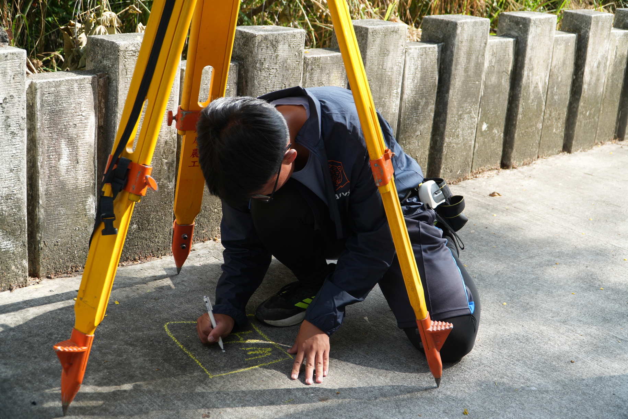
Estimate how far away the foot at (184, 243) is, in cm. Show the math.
Endpoints: (184, 225), (177, 273)
Physical size ~ 15.0 cm
Size in the image = sqrt((184 - 177)**2 + (273 - 225)**2) = 49 px
Focal length ~ 840 px
Distance from the camera = focal length * physical size / size in the image = 840 * 15.0 / 49 = 257.1 cm
